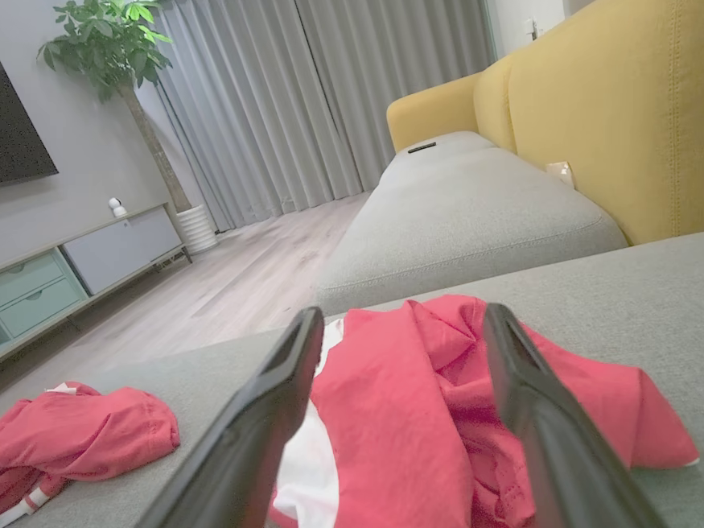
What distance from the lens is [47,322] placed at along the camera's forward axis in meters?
2.14

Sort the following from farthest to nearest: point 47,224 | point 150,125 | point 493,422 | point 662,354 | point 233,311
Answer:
point 150,125, point 47,224, point 233,311, point 662,354, point 493,422

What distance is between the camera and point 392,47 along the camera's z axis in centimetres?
347.9

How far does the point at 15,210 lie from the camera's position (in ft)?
8.14

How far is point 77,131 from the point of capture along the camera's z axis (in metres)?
3.02

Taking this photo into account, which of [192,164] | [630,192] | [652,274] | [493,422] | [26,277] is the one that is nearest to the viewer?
[493,422]

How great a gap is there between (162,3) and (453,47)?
100.85 inches

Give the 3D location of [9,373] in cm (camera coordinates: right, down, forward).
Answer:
(-172.9, 55.4, 212.2)

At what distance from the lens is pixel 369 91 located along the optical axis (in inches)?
143.33

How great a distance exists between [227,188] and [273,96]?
1022 mm

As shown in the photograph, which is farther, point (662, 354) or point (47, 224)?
point (47, 224)

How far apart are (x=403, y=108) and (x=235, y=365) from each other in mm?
2718

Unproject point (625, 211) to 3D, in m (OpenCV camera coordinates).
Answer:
(0.455, -0.089, 0.616)

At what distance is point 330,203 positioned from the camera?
3968mm

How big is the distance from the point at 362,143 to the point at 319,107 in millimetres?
500

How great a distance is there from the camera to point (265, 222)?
4.13 metres

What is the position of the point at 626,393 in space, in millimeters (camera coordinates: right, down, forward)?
(129, 61, 170)

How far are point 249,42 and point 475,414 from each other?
4143mm

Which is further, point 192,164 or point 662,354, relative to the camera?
point 192,164

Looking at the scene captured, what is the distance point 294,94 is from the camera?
3.77m

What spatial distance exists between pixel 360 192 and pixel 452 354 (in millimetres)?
3805

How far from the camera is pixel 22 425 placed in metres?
0.36

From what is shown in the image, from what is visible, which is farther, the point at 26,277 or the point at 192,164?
the point at 192,164
